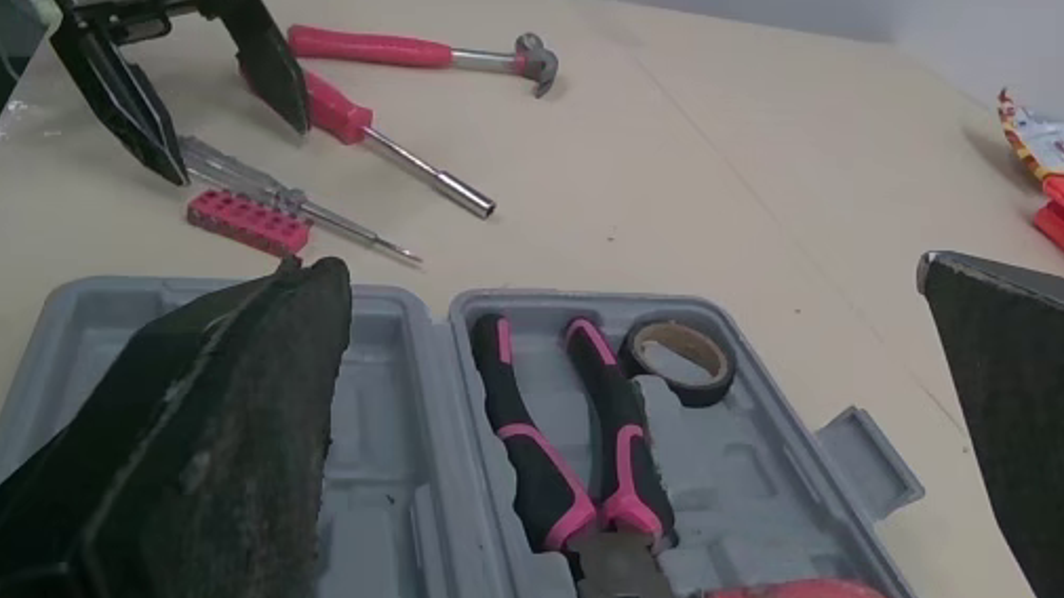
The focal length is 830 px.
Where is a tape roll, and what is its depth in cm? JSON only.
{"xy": [647, 337], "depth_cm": 32.6}
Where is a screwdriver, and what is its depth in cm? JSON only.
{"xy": [338, 112], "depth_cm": 41.5}
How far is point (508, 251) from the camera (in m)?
0.370
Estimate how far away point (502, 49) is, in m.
0.597
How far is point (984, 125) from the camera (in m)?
0.760
